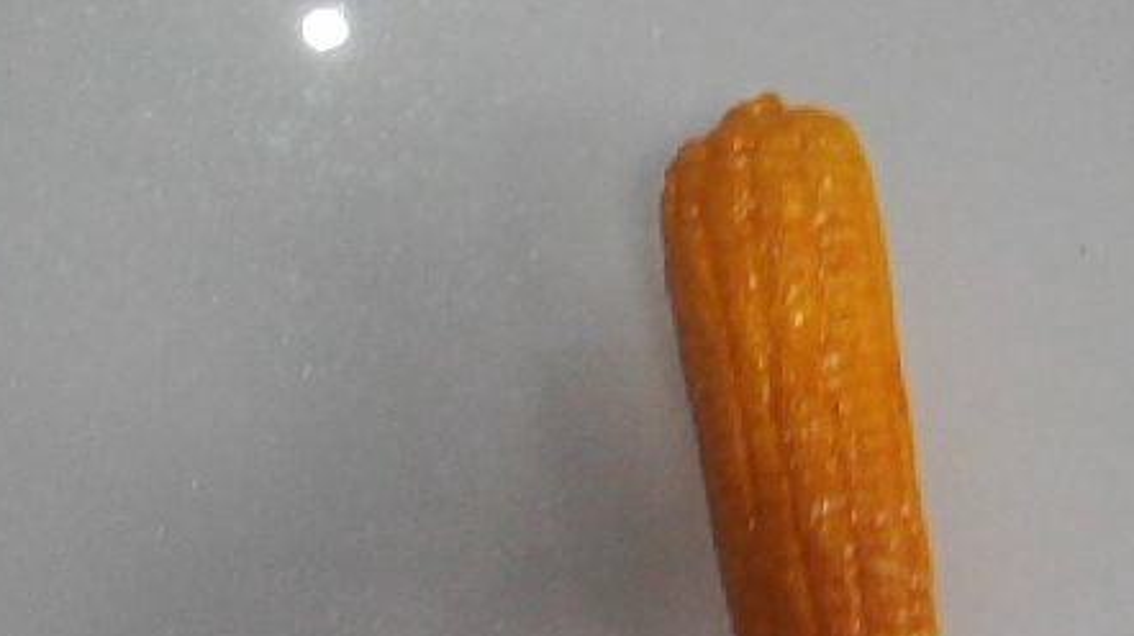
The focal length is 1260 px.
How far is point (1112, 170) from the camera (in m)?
0.292
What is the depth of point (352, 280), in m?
0.283
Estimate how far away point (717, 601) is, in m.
0.270
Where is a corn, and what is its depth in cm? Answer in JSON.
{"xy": [773, 244], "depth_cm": 23.9}
